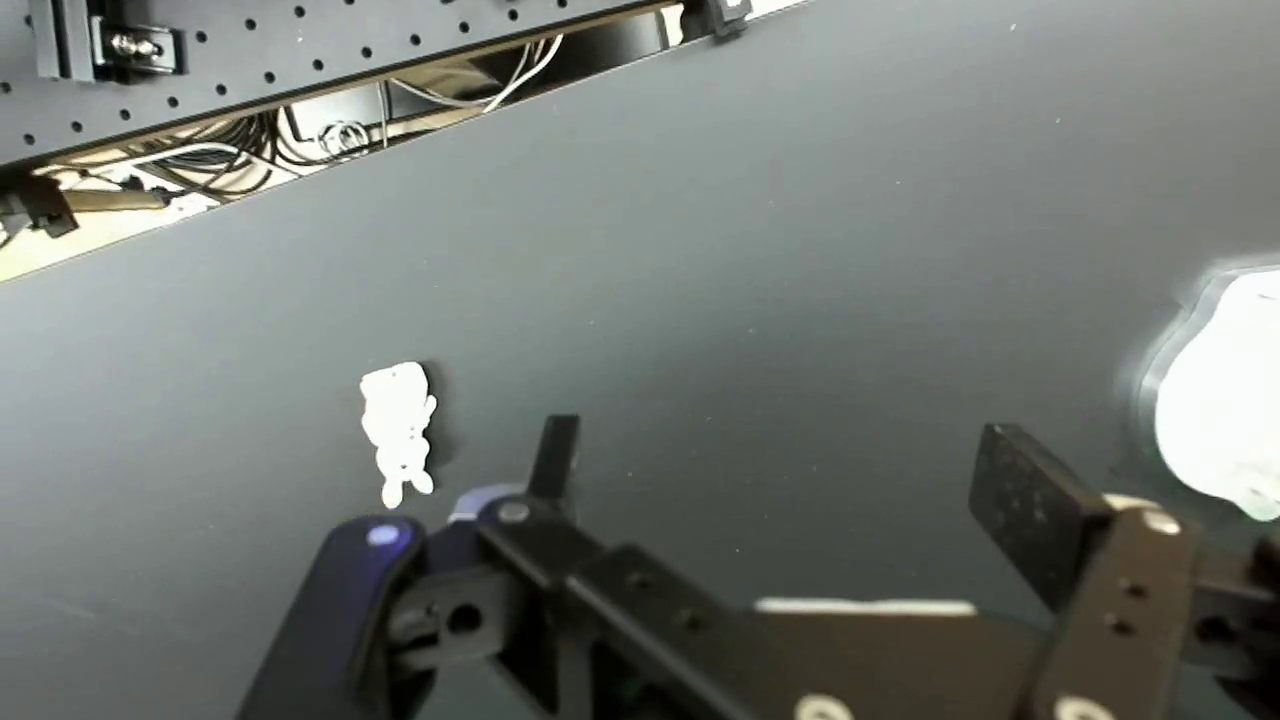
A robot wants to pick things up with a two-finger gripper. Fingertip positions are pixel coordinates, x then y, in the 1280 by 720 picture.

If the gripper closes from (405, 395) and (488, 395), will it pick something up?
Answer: No

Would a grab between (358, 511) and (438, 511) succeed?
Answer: No

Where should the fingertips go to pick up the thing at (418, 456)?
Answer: [[353, 430], [444, 428]]

